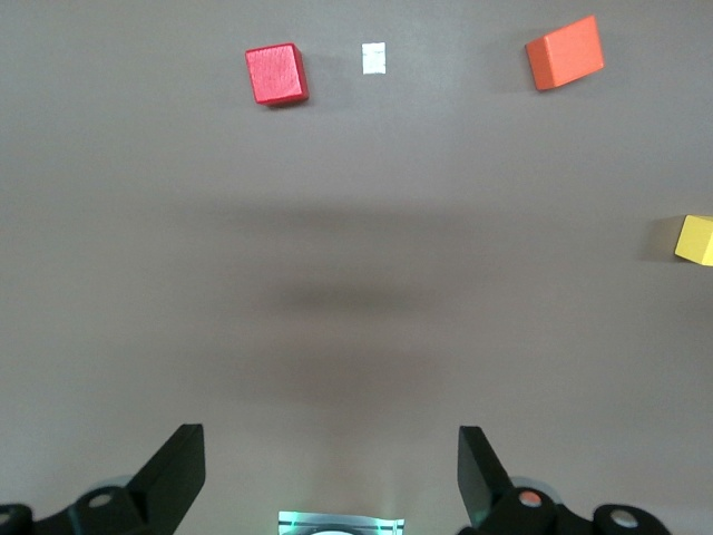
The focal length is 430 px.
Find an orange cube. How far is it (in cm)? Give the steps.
Pixel: (565, 54)
Edge pixels: (556, 30), (576, 80)
Size in the image = sqrt((576 - 556)**2 + (80 - 30)**2) = 54 px
Physical size ~ 5.0 cm
Distance from the camera = focal length * physical size / size in the image = 430 * 5.0 / 54 = 39.8 cm
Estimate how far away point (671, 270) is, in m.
0.535
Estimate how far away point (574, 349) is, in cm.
57.1
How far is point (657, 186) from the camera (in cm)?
50.1
